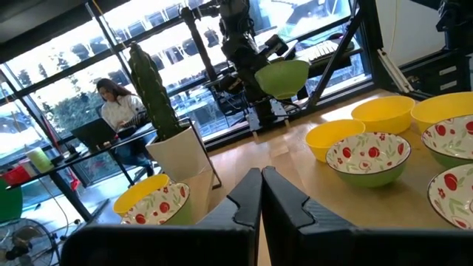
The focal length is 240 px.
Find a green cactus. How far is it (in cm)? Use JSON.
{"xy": [146, 78], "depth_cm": 57.0}
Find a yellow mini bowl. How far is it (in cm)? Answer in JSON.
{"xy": [451, 106], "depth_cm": 43.5}
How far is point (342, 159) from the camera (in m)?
0.405
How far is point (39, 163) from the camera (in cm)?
196.0
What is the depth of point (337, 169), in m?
0.362
